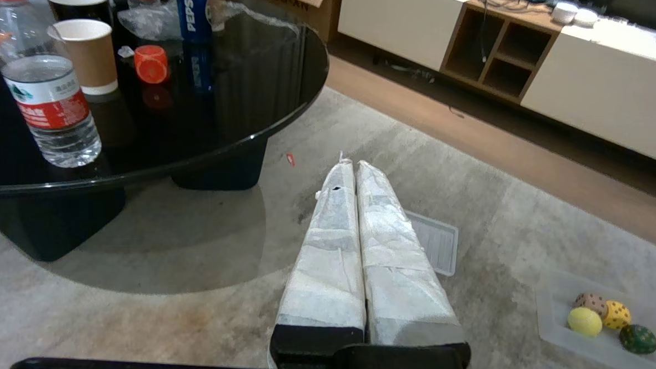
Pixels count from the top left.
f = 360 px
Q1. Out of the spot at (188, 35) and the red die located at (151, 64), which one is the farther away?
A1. the spot at (188, 35)

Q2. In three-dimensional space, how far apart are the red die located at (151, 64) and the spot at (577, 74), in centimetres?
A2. 145.7 centimetres

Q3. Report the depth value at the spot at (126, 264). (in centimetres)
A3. 82.9 centimetres

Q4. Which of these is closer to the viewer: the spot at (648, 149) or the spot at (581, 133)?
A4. the spot at (648, 149)

